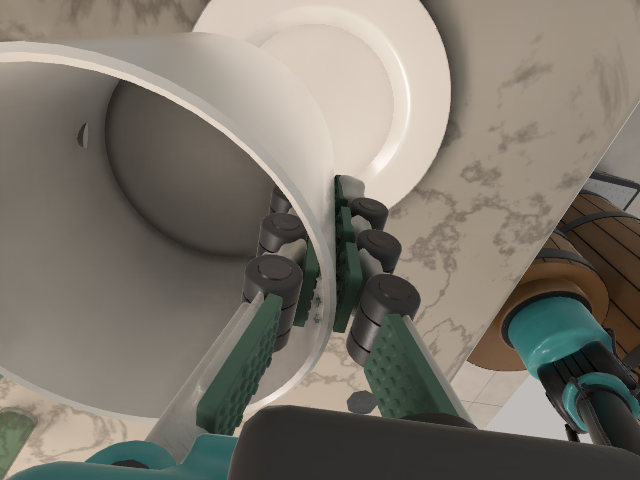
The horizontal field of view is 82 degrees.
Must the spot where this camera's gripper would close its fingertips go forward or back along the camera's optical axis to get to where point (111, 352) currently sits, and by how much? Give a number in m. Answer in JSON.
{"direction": "back", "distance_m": 0.018}

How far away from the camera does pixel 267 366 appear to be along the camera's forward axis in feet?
0.303

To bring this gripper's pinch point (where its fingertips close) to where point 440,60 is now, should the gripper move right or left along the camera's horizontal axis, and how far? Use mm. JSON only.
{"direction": "right", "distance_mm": 107}

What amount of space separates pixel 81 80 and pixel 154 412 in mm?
112

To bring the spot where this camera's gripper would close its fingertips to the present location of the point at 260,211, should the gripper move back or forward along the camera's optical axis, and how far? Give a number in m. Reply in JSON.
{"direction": "forward", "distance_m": 0.028}

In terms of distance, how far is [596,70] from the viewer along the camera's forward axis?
351 millimetres

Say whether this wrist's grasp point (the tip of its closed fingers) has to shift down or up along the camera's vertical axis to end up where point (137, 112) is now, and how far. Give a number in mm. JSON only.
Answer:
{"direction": "up", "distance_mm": 43}

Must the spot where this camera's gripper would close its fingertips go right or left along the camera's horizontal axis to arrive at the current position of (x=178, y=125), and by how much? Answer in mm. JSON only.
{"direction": "left", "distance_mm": 63}

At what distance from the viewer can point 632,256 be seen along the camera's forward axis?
96.1cm

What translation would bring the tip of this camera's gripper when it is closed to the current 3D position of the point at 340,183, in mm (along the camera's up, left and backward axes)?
(13, -6, -1)

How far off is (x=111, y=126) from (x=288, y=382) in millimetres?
133

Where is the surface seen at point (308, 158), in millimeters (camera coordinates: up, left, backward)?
(21, 3, -93)

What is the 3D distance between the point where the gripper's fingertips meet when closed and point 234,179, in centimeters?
4.9

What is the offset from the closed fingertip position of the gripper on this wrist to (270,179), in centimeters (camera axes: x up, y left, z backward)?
(1.7, 2.5, -1.9)

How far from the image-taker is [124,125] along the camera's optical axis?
15.8 cm

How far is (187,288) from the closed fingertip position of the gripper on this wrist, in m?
0.074

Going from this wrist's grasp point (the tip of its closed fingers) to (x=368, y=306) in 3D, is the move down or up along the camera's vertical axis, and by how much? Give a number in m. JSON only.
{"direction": "down", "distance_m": 0.028}

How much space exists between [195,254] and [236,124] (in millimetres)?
135

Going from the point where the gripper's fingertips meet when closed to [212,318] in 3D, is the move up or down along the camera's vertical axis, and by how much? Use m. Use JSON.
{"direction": "down", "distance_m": 0.044}

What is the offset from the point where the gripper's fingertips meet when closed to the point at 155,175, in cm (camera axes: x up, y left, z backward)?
(1.9, 7.9, -2.0)
